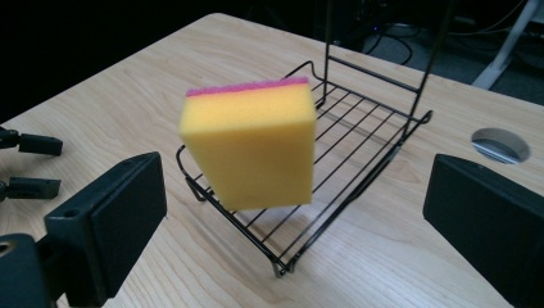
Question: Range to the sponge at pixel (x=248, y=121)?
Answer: 137 millimeters

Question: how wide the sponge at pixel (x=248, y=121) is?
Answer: 65 millimeters

